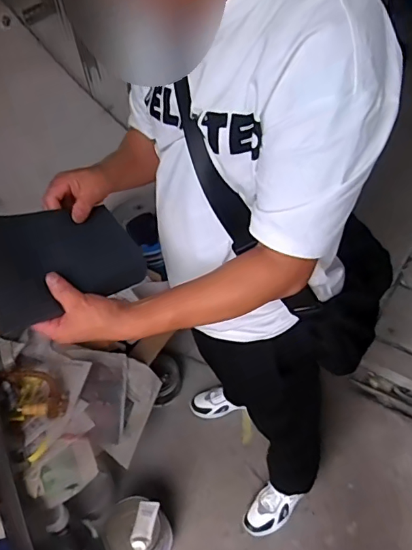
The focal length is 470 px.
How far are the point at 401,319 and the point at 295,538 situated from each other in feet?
3.03

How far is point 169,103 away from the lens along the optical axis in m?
0.64

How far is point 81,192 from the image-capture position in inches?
24.64

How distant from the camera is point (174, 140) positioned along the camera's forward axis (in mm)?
654

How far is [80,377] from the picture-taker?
4.000 ft

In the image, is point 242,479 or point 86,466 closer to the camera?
point 86,466

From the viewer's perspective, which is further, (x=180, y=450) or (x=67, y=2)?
(x=180, y=450)

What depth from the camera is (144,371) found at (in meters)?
1.39

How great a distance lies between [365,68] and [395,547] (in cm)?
133.4

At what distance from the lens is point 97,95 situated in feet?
4.81

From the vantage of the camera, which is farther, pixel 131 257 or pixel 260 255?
pixel 131 257

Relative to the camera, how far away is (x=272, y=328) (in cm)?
76.3

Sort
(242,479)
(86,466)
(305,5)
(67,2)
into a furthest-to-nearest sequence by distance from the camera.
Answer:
(242,479), (67,2), (86,466), (305,5)

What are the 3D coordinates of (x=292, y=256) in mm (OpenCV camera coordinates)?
(97, -20, 529)

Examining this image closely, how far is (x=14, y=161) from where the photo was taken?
1355 mm

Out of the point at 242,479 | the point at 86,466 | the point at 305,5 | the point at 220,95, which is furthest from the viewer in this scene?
the point at 242,479

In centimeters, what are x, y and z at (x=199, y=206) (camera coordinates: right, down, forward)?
(-0.9, -9.5, 65.3)

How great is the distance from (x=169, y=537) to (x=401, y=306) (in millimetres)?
1210

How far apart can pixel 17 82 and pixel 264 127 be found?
1039mm

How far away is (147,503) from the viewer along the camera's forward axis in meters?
1.21

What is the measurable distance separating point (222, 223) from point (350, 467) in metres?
1.10

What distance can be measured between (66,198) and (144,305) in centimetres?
20.4

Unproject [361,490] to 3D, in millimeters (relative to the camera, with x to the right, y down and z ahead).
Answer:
(466, 646, 1391)
